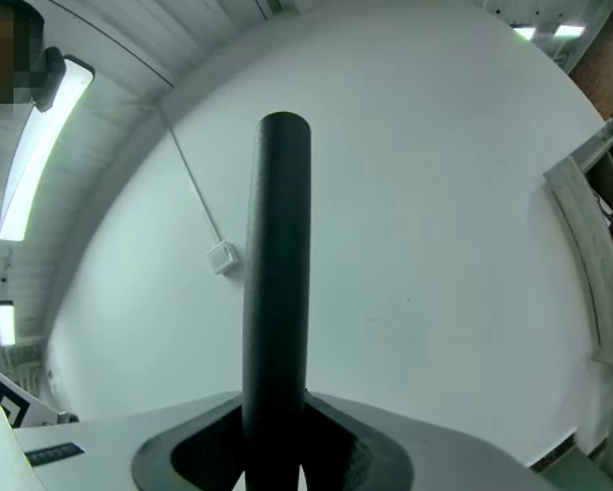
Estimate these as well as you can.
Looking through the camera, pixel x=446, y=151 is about sixty centimetres away.
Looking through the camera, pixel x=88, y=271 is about ninety-six centimetres away.
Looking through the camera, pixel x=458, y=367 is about forty-six centimetres away.
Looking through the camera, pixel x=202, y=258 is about seventy-two centimetres away.
